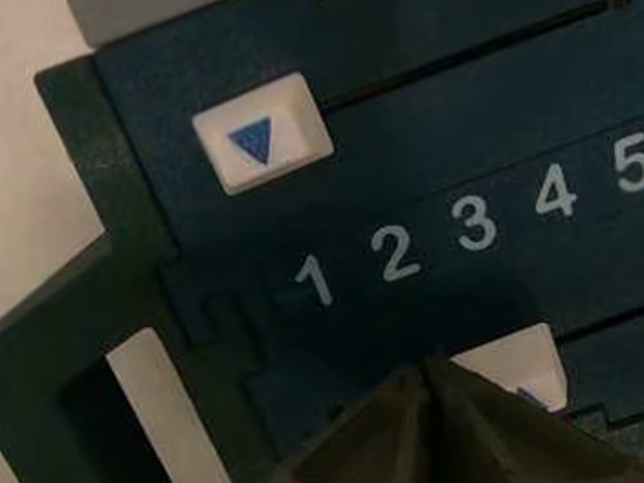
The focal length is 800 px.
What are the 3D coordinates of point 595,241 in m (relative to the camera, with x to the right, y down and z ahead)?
(0.049, 0.000, 0.140)

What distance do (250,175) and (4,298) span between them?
0.14m

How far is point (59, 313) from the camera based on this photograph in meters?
0.14

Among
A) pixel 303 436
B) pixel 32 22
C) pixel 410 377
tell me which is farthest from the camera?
pixel 32 22

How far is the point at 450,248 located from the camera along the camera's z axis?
13.9cm

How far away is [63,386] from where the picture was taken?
0.480ft

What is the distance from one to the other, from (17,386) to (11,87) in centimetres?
10.0

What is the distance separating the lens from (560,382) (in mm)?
145

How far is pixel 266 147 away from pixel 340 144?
0.062 feet

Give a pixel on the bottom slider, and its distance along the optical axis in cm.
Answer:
(521, 362), 14.4 cm

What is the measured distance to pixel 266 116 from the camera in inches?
4.62

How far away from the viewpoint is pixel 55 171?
0.22 meters

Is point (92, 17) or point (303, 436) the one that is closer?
point (92, 17)

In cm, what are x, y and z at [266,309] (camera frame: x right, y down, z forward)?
(-0.9, 1.2, 14.2)

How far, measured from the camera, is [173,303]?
0.14 m

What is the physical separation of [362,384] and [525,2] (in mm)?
73

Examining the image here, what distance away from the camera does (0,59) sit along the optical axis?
0.700ft

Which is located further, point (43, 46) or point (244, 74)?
point (43, 46)
